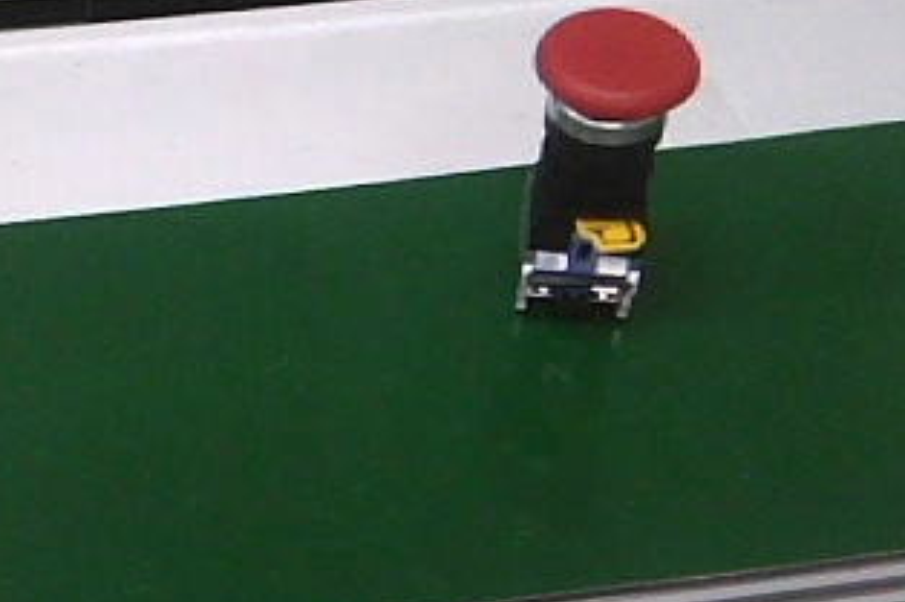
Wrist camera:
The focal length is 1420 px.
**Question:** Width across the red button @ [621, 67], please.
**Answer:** Around 1.5in.

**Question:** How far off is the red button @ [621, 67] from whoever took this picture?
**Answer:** Around 13.2in.

